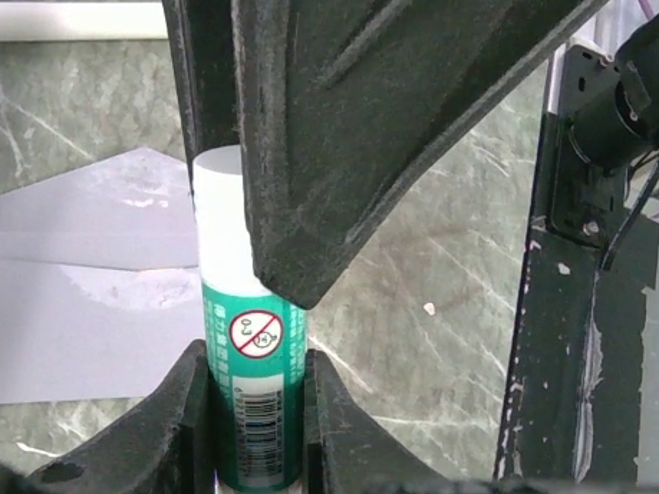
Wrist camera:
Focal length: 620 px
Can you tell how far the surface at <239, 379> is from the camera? The surface at <239, 379> sits about 0.113 m away.
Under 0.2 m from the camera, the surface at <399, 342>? No
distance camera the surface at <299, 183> About 0.092 m from the camera.
